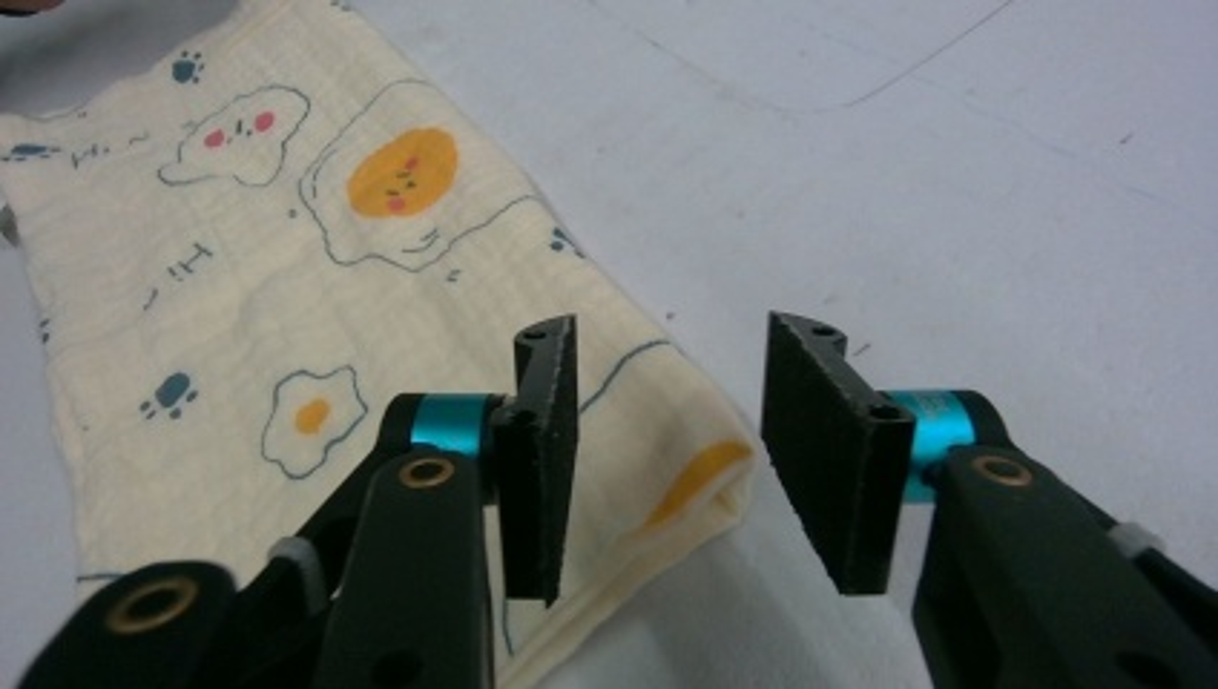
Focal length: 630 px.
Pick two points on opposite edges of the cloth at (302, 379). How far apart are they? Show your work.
Actual size ≈ 15.1 cm
Edges: (80, 579), (526, 178)
Apparent size = √((526 − 80)² + (579 − 178)²) = 600 px
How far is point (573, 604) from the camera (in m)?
0.118
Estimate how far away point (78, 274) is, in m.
0.214
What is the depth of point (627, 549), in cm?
11.8
